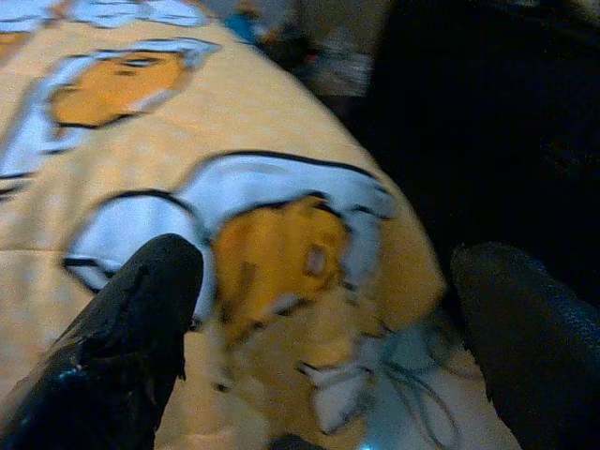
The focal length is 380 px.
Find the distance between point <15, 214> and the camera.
26.3 cm
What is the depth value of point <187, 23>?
50.5 cm
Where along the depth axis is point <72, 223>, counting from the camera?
26.9 cm
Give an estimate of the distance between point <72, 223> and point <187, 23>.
35.6 cm
